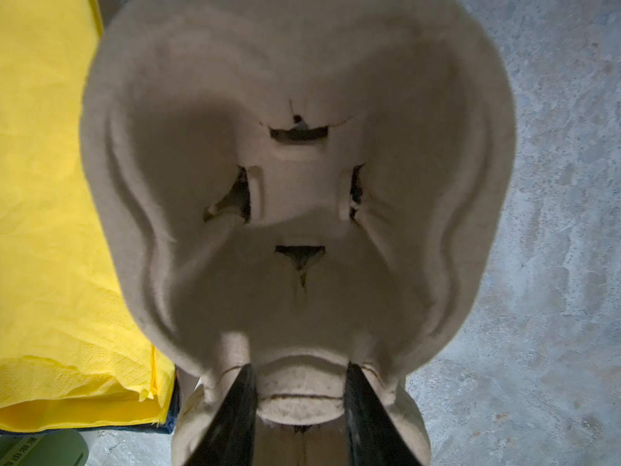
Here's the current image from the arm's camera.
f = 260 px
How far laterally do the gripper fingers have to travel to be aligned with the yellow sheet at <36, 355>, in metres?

left 0.157

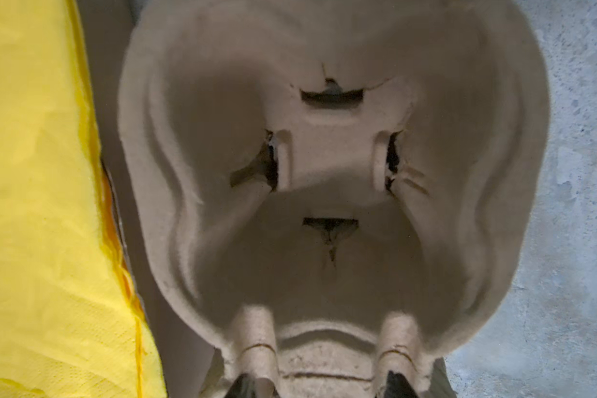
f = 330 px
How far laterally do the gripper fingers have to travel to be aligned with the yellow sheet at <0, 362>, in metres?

left 0.150

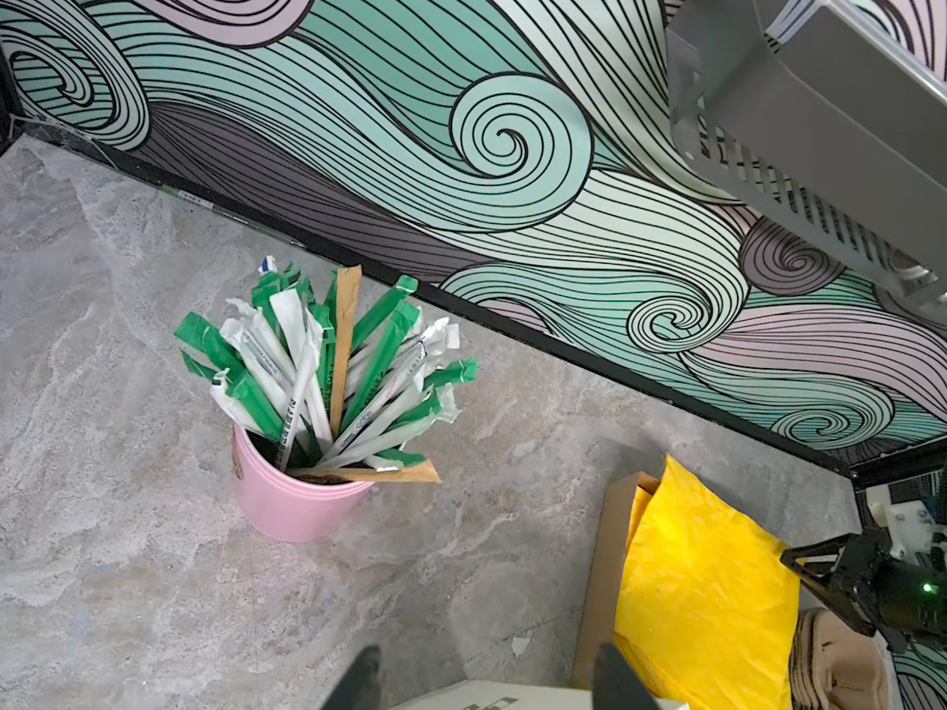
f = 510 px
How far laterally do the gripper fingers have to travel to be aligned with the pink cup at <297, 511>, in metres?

left 0.128

